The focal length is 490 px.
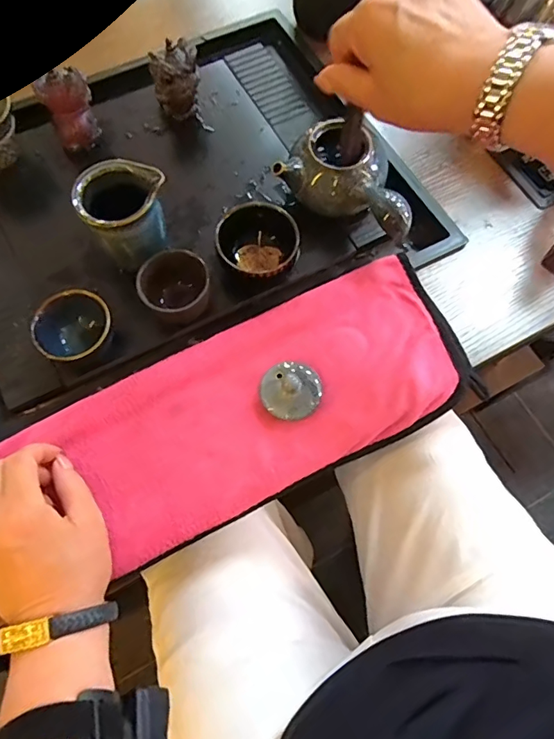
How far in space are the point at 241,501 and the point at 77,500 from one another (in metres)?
0.119

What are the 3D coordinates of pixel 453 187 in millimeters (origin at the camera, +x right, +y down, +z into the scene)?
(177, -183, 489)

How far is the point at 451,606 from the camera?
407 millimetres

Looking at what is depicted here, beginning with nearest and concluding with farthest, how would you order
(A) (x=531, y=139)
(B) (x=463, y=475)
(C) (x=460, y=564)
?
(A) (x=531, y=139)
(C) (x=460, y=564)
(B) (x=463, y=475)

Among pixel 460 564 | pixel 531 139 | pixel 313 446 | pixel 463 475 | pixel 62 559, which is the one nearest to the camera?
pixel 531 139

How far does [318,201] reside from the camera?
0.457 m

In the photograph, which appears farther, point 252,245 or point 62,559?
point 252,245

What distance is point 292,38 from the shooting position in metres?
0.573

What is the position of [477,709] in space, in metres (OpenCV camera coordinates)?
(0.104, 0.176, 0.252)

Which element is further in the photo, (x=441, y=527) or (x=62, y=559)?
(x=441, y=527)

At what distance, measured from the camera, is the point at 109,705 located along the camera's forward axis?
11.42 inches

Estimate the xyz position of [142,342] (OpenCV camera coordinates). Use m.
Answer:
(-0.126, -0.025, 0.452)

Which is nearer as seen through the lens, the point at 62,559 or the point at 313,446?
the point at 62,559

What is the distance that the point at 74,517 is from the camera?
0.339m

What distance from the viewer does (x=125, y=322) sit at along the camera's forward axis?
1.473 feet

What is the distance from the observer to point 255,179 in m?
0.507

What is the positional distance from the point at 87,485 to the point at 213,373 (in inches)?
5.10

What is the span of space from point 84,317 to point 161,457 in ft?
0.465

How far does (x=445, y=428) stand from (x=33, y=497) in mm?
386

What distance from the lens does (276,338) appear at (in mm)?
413

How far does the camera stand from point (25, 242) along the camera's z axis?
0.486 metres

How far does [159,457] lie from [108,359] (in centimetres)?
11.6

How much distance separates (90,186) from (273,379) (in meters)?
0.218
